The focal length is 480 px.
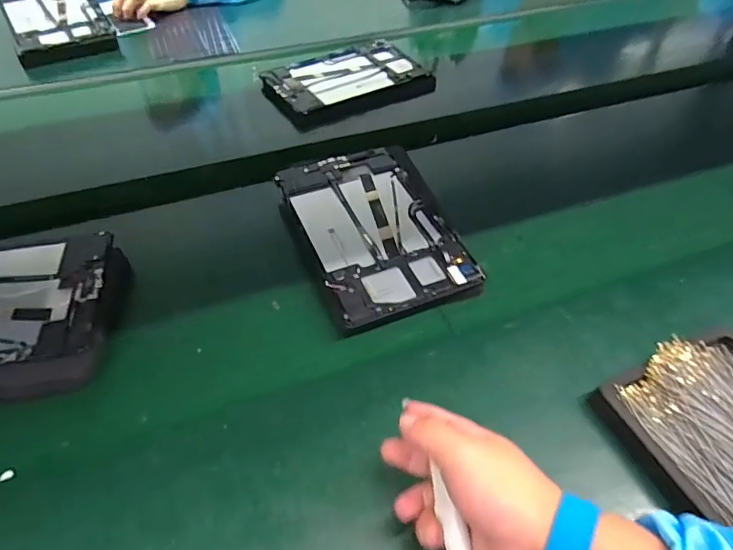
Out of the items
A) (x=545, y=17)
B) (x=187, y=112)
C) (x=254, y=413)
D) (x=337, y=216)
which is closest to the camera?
(x=254, y=413)

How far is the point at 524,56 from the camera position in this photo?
4.977 ft

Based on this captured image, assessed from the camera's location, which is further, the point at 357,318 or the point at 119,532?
the point at 357,318

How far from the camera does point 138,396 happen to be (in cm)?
40.8

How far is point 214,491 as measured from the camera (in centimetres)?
35.6

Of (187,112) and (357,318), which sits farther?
(187,112)

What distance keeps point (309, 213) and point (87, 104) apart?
89.4cm

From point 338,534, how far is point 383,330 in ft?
0.60

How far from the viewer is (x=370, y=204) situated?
1.780ft

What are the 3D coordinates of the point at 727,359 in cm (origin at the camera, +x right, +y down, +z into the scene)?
(30.9, 7.2, 40.9)

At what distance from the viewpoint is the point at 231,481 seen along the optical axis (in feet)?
1.18

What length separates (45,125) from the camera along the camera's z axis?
1.02 m

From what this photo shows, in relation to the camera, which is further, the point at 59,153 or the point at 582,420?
the point at 59,153

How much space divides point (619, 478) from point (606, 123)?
214.9 centimetres

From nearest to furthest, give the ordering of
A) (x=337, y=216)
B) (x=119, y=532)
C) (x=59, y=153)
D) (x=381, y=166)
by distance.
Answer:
(x=119, y=532) < (x=337, y=216) < (x=381, y=166) < (x=59, y=153)

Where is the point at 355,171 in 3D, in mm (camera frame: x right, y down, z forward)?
(-13, -125, 578)

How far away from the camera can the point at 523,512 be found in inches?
9.61

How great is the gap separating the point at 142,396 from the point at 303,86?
517mm

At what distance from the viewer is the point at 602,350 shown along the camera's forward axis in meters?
0.44

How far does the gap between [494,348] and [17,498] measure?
395 millimetres

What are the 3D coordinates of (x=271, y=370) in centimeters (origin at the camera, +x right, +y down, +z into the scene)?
(-8.5, 8.5, 42.8)

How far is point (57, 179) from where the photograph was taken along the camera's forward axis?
1.09 meters

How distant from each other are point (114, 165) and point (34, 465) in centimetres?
96.6
